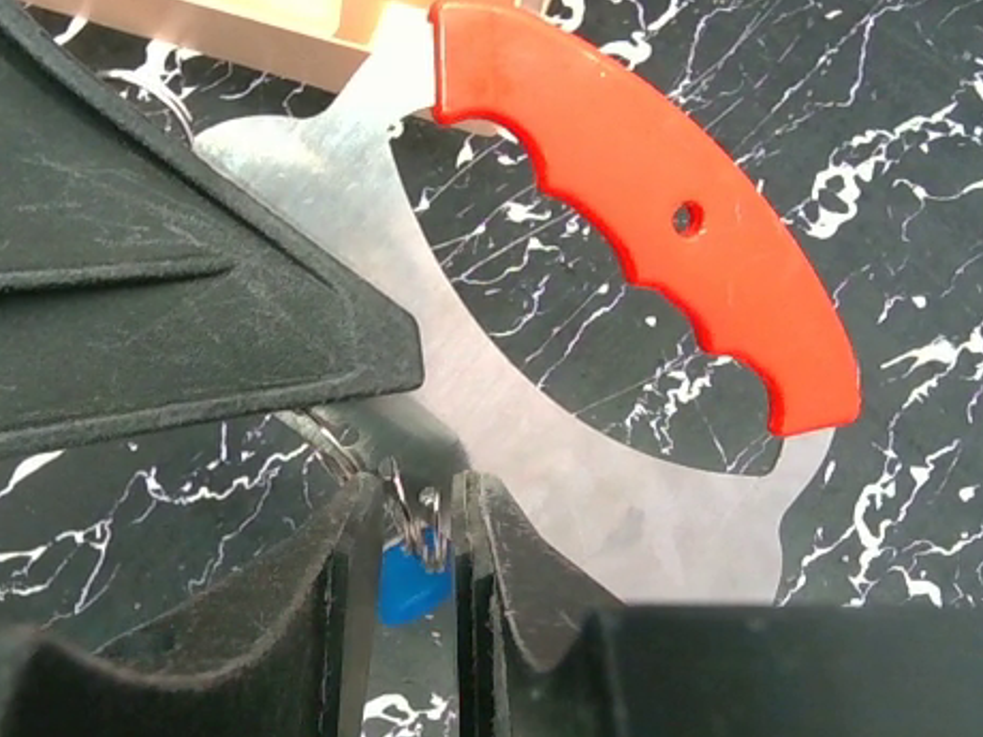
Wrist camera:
### To push the red grip toward the gripper, which side of it should your hand go on, right or left, as seen from the camera?
1: right
2: left
1

### To centre the red grip in view, should the wrist camera pan right or left?
1: left
2: right
2

